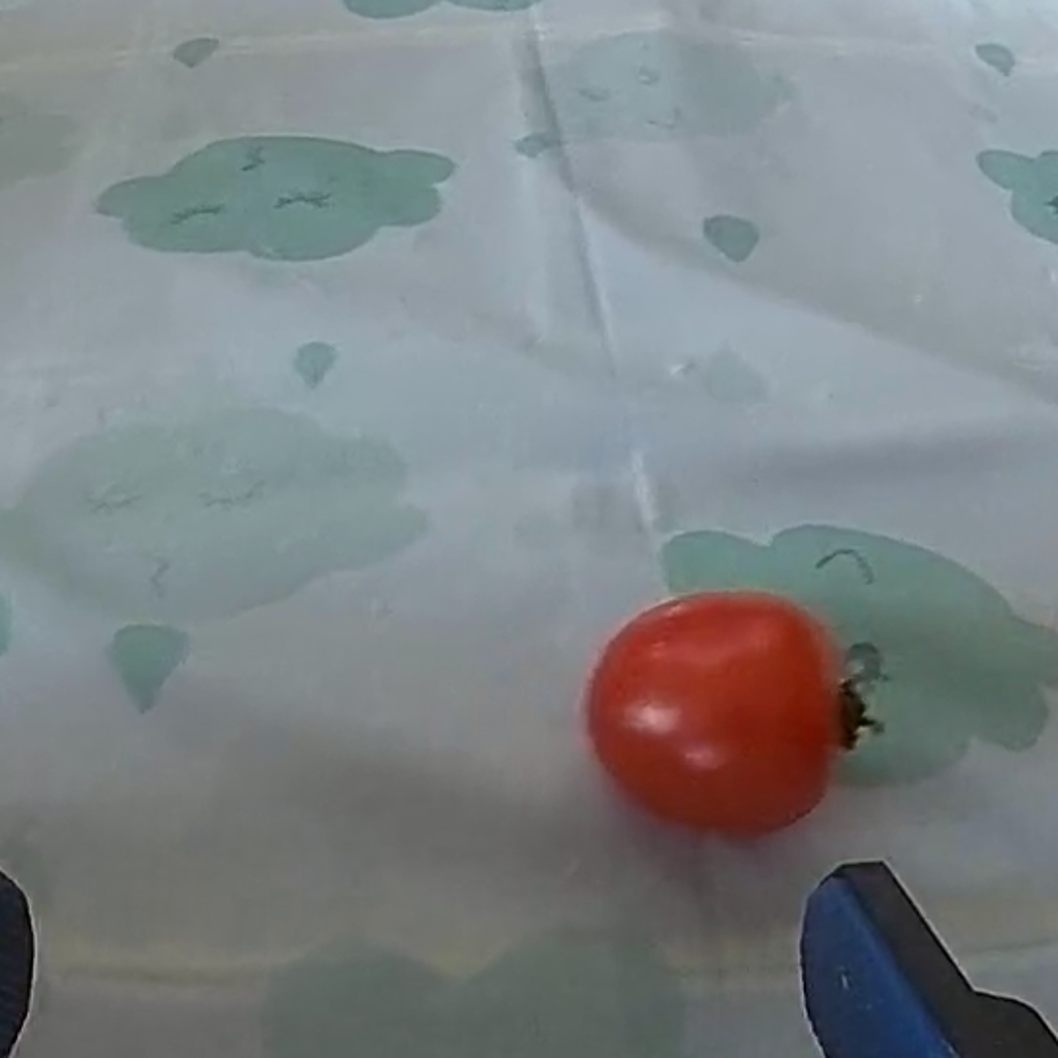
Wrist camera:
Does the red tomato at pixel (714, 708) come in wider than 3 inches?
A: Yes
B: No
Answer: B
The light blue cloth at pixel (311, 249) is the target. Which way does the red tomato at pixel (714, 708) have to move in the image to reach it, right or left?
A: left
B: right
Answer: A
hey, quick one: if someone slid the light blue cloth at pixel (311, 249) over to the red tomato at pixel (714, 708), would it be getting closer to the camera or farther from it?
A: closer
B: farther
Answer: A
